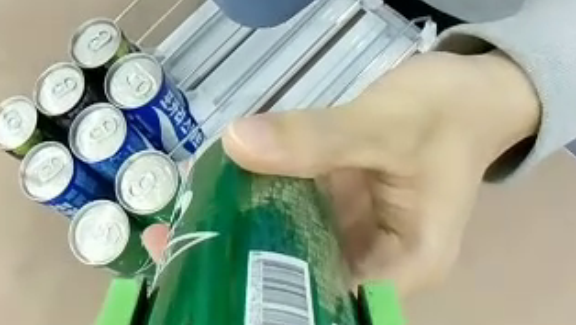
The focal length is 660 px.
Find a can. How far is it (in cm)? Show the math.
Pixel: (140, 89)
Endpoints: (137, 125), (176, 86)
Size in the image = √((176 − 137)² + (125 − 86)²) = 55 px
Physical size ≈ 4.7 cm
Distance from the camera = focal length × physical size ÷ size in the image = 660 × 4.7 ÷ 55 = 56.4 cm
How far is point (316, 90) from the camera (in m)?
0.652
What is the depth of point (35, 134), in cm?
57.3
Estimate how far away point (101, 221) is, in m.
0.504
